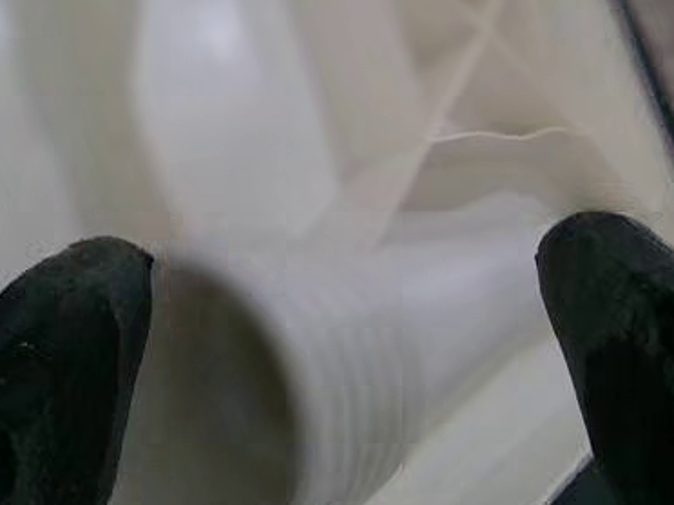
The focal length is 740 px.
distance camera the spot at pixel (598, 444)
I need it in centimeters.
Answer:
8.8 centimeters
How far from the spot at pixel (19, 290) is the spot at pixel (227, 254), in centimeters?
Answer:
2.8 centimeters
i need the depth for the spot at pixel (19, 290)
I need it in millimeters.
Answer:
79 millimeters
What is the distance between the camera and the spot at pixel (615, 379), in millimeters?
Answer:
84 millimeters
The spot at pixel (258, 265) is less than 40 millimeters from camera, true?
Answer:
nope
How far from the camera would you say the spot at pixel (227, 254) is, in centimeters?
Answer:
9.7 centimeters
